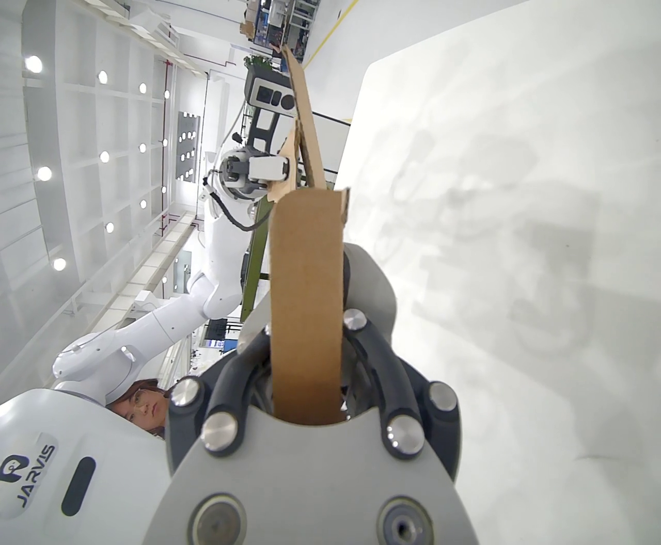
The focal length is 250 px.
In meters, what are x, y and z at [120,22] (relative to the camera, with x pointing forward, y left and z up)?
(3.866, 3.617, 4.165)

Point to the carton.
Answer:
(302,129)

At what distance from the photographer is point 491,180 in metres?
0.231

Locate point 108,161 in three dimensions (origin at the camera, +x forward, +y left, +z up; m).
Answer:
(4.723, 4.366, 1.947)

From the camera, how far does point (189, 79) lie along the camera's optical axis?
5.738m

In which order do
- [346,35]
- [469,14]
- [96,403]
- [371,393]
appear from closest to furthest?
[371,393], [96,403], [469,14], [346,35]

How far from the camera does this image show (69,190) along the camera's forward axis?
13.022 feet

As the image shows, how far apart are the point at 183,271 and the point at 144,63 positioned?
4726 mm

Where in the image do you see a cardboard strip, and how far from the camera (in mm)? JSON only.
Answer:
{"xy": [306, 289], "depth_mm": 77}

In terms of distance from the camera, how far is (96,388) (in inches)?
16.76

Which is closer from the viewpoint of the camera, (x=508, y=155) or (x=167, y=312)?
(x=508, y=155)

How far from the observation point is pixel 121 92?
4655mm

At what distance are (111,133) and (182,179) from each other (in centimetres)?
172.9

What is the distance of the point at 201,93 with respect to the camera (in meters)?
5.880

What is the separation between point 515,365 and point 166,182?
761.0 cm

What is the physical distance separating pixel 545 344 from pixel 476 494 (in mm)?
157

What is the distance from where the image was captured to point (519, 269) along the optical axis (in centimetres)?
19.7

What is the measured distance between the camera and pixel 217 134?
6.090m
